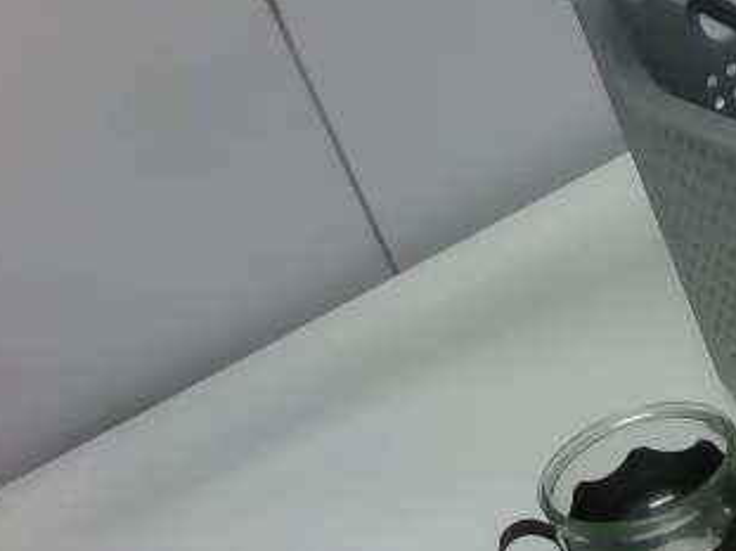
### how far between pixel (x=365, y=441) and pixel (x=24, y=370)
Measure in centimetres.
24.0 centimetres.

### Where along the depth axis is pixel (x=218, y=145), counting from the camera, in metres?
0.833 metres.

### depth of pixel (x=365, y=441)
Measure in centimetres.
70.3 centimetres.

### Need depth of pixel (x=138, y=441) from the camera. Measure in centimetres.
81.9 centimetres.

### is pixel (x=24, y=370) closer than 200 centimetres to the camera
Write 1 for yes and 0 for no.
1

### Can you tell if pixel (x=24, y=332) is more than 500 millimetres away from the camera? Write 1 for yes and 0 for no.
1

